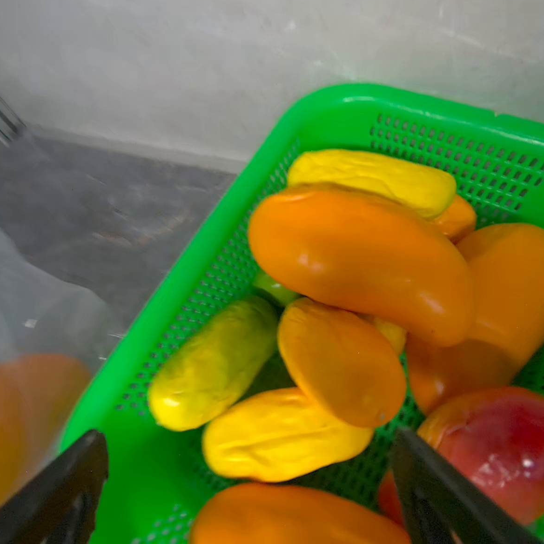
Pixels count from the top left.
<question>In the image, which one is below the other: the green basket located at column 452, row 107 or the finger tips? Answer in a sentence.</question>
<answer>The finger tips appear below the green basket located at column 452, row 107 in the image.</answer>
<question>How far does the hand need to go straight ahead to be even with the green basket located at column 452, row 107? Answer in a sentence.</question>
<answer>The approach-axis offset between the TCP and the green basket located at column 452, row 107 is 0.191 m.</answer>
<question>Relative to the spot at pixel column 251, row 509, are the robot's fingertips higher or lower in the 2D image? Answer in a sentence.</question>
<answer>The robot's fingertips are higher in the 2D image.</answer>
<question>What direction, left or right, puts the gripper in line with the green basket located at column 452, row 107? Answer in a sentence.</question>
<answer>The green basket located at column 452, row 107 is positioned to the gripper's right.</answer>
